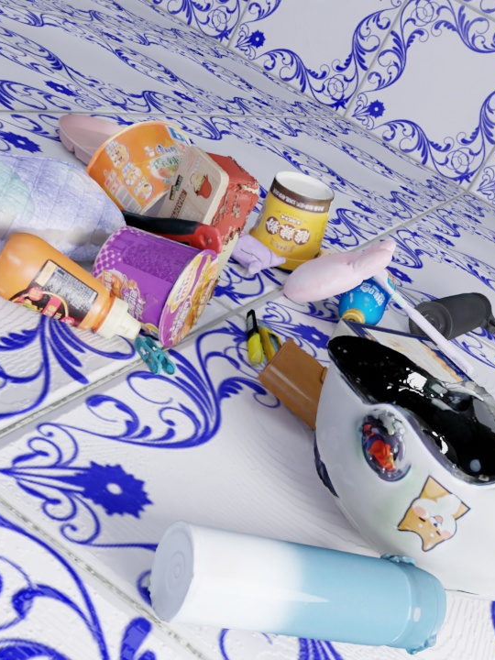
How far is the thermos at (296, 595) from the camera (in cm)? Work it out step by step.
Edge pixels: (152, 568), (446, 616)
True size across the line of sight ≈ 20.8 cm
Apparent size = √((446 − 152)² + (616 − 568)²) = 298 px
Focal length ≈ 840 px
Depth = focal length × true size / apparent size = 840 × 20.8 / 298 = 58.6 cm
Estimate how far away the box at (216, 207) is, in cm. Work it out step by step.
Edge pixels: (190, 146), (219, 277)
True size across the line of sight ≈ 15.3 cm
Apparent size = √((219 − 190)² + (277 − 146)²) = 134 px
Depth = focal length × true size / apparent size = 840 × 15.3 / 134 = 95.9 cm
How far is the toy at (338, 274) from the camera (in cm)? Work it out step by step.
Edge pixels: (282, 290), (393, 253)
True size across the line of sight ≈ 15.9 cm
Apparent size = √((393 − 282)² + (290 − 253)²) = 117 px
Depth = focal length × true size / apparent size = 840 × 15.9 / 117 = 114.2 cm
